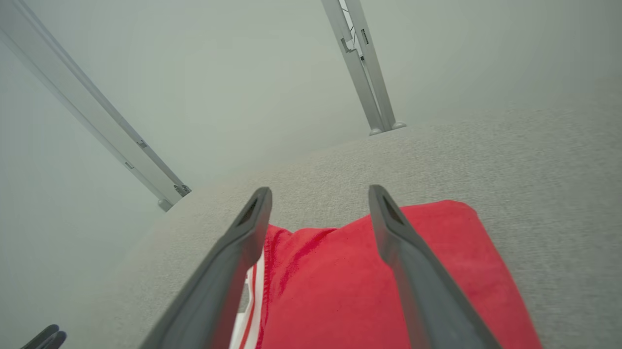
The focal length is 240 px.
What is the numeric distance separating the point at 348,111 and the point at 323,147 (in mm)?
154

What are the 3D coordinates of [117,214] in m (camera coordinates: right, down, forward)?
(-0.847, 0.175, 1.042)

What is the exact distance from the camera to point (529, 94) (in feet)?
1.830

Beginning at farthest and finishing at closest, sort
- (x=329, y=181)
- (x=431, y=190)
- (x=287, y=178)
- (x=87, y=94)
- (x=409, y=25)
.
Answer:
(x=87, y=94) > (x=409, y=25) > (x=287, y=178) > (x=329, y=181) > (x=431, y=190)

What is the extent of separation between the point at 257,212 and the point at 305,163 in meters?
0.358

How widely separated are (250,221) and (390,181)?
0.239m

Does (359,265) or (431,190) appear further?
(431,190)

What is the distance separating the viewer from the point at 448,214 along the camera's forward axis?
0.608 ft

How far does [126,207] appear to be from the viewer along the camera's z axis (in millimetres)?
1084

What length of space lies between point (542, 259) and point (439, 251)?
71 mm

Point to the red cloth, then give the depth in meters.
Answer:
(341,293), 0.179 meters

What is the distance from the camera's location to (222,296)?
0.206 feet

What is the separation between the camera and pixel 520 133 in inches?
10.48

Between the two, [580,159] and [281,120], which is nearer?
[580,159]

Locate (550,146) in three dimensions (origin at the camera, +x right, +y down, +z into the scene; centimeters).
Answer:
(23.9, -2.9, 23.4)

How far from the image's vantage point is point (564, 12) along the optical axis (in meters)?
0.450

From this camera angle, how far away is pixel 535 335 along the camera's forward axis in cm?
12.3

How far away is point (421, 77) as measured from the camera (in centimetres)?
60.6
